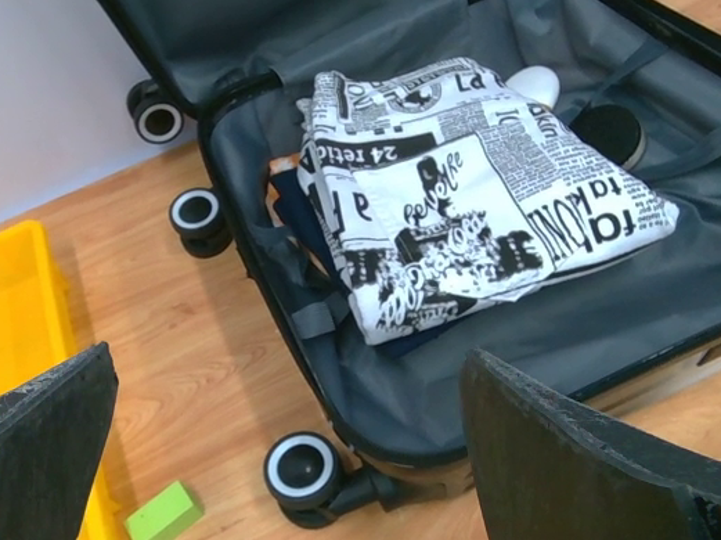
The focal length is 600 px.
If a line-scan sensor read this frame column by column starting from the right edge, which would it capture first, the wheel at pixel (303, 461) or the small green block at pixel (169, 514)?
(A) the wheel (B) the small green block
A
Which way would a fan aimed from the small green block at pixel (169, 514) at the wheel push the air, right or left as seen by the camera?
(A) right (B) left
A
